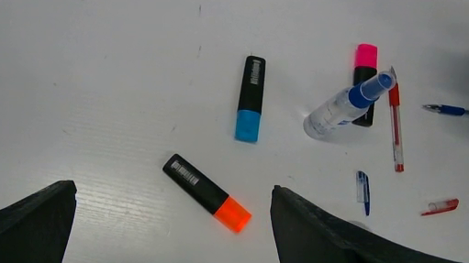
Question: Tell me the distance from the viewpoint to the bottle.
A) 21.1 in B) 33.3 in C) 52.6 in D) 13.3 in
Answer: D) 13.3 in

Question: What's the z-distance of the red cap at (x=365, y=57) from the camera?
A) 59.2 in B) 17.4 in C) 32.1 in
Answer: B) 17.4 in

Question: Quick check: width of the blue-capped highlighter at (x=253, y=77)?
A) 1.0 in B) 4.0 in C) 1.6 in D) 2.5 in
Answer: A) 1.0 in

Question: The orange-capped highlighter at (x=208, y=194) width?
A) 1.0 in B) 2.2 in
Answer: A) 1.0 in

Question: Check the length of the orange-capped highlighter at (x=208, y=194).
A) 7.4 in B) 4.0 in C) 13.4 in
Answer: B) 4.0 in

